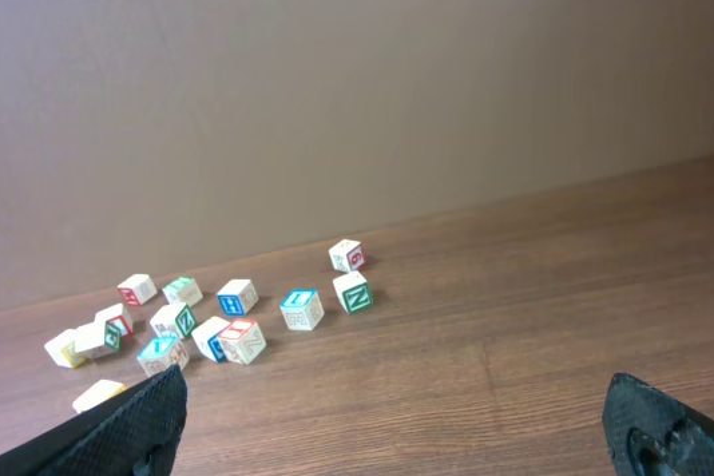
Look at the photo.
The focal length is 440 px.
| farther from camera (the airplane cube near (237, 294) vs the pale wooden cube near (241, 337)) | the airplane cube |
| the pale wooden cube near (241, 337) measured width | 41 millimetres |
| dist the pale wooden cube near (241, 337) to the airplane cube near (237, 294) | 89 millimetres |
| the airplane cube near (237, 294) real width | 46 millimetres |
